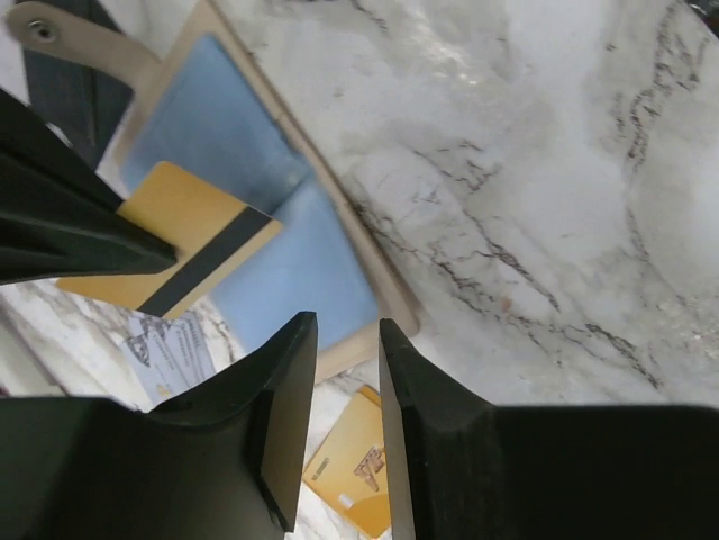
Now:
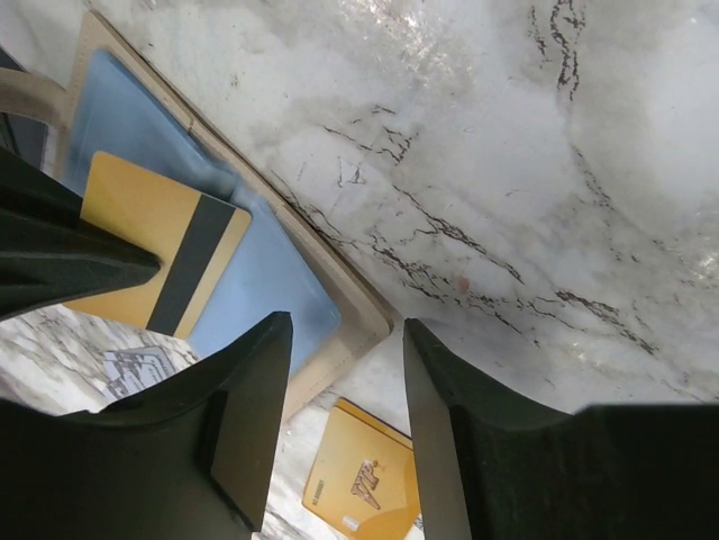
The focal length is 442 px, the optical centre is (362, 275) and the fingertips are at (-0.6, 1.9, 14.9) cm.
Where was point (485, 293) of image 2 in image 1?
[524, 314]
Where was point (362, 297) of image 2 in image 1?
[397, 296]
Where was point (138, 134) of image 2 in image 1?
[224, 119]
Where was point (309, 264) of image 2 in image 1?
[358, 260]
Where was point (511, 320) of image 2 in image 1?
[541, 340]
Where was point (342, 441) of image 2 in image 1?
[357, 425]
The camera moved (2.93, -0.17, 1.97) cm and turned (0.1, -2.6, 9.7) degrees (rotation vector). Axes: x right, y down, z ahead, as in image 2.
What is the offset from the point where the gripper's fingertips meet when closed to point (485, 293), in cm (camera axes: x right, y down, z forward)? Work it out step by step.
Match in image 1: (524, 314)
Lens distortion: small
With the camera's turn undone = (524, 314) rotated by (-0.1, 2.6, -9.7) degrees = (552, 285)
Shift in x = 552 − 485 = 67 px
Pixels from centre = 552 − 362 = 190 px
Depth = (focal length × move right − pixels from centre × move ahead) / shift = (442 × 2.93 − 190 × 1.97) / 67 = (1295.06 − 374.3) / 67 = 920.76 / 67 = 13.7 cm
Right of the camera = (x − centre x) × depth / focal length = (485 − 362) × 13.7 / 442 = 3.8 cm
Down from the camera = (y − centre y) × depth / focal length = (293 − 275) × 13.7 / 442 = 0.6 cm
From the fingertips = (right, down, depth) − fingertips = (3.8, 0.6, 13.7) − (-0.6, 1.9, 14.9) = (4.4, -1.3, -1.2) cm
Between the fingers? maybe
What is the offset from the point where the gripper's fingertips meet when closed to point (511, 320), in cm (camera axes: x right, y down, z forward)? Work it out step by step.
Match in image 1: (541, 340)
Lens distortion: small
With the camera's turn undone = (541, 340) rotated by (-0.1, 2.6, -9.7) degrees = (573, 309)
Shift in x = 573 − 511 = 62 px
Pixels from centre = 573 − 362 = 211 px
Depth = (focal length × move right − pixels from centre × move ahead) / shift = (442 × 2.93 − 211 × 1.97) / 62 = (1295.06 − 415.67) / 62 = 879.39 / 62 = 14.2 cm
Right of the camera = (x − centre x) × depth / focal length = (511 − 362) × 14.2 / 442 = 4.8 cm
Down from the camera = (y − centre y) × depth / focal length = (320 − 275) × 14.2 / 442 = 1.4 cm
From the fingertips = (right, down, depth) − fingertips = (4.8, 1.4, 14.2) − (-0.6, 1.9, 14.9) = (5.4, -0.5, -0.7) cm
Between the fingers? no
